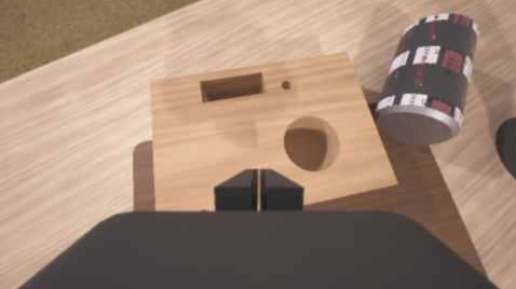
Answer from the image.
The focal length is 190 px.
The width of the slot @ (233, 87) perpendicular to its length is 2.1 cm.
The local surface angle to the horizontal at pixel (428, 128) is 90°.
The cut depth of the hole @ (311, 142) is 3.8 cm.
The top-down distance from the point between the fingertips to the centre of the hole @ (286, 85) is 9.0 cm.
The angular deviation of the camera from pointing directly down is 12°.
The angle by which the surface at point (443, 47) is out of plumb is 70°.
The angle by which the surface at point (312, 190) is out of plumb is 90°.
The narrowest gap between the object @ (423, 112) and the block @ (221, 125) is 1.7 cm.
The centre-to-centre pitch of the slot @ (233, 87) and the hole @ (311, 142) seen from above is 8.4 cm.
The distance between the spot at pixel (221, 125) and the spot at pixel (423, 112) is 16.7 cm.
